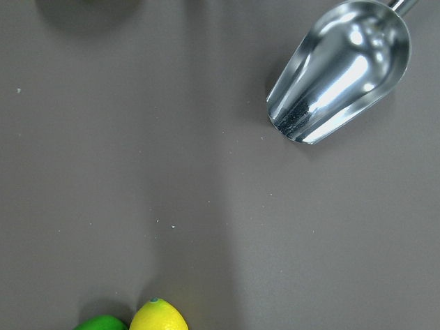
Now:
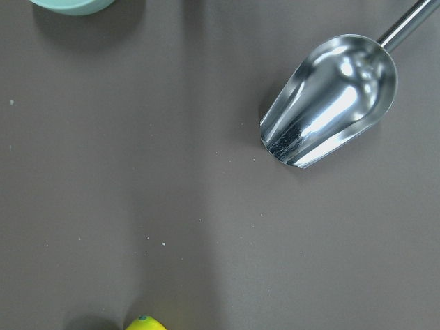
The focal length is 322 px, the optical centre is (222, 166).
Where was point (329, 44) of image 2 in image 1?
[336, 11]
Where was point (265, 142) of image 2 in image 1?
[272, 119]
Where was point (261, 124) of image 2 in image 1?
[268, 100]
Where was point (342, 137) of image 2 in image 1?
[353, 109]
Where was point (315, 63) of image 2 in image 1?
[322, 32]
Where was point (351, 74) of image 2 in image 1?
[361, 42]
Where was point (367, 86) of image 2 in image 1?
[378, 54]
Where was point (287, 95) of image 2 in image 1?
[293, 68]
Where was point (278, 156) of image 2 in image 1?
[286, 133]
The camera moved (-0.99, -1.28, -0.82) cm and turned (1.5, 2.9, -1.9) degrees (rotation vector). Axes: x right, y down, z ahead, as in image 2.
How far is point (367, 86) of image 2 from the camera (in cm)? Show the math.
In image 1: (378, 54)
Lens distortion: small
Without the rotation = (378, 54) rotated by (-1.5, -2.9, 1.9) degrees = (360, 71)
Disparity in y = 71 - 86 = -15 px
Pixels from centre = 71 - 166 = -95 px
Depth = (focal length * move down - pixels from centre * move ahead) / disparity = (322 * (-1.28) - (-95) * (-0.82)) / (-15) = (-412.16 - 77.9) / (-15) = -490.06 / (-15) = 32.7 cm
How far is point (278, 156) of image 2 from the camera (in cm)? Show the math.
In image 1: (286, 133)
Lens distortion: small
Without the rotation = (286, 133) rotated by (-1.5, -2.9, 1.9) degrees = (270, 144)
Disparity in y = 144 - 156 = -12 px
Pixels from centre = 144 - 166 = -22 px
Depth = (focal length * move down - pixels from centre * move ahead) / disparity = (322 * (-1.28) - (-22) * (-0.82)) / (-12) = (-412.16 - 18.04) / (-12) = -430.2 / (-12) = 35.9 cm
